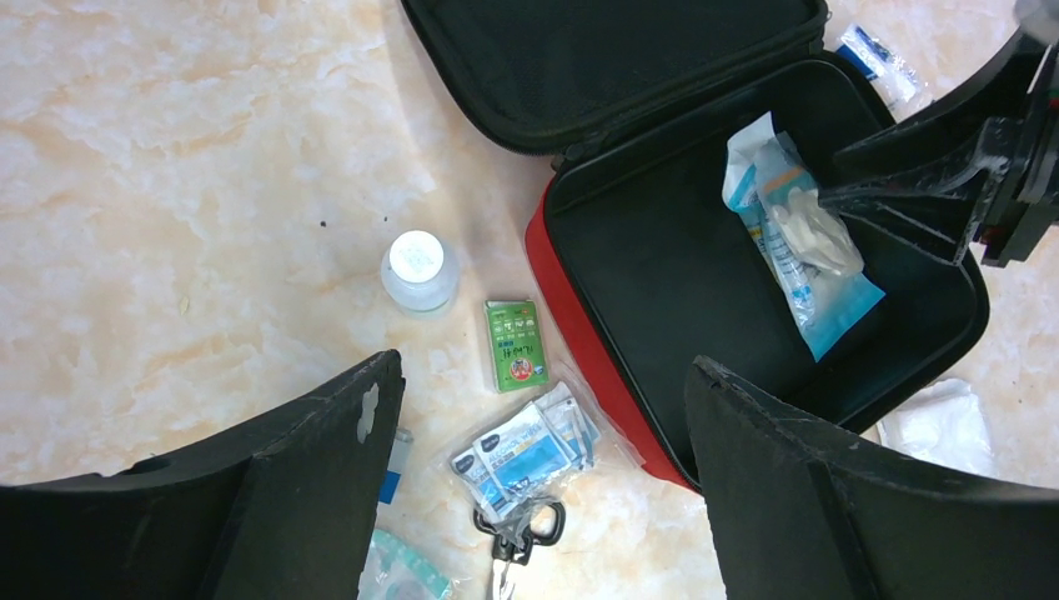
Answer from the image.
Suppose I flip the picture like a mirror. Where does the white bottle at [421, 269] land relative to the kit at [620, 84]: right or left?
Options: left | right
right
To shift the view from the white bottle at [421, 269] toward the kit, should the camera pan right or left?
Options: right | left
right
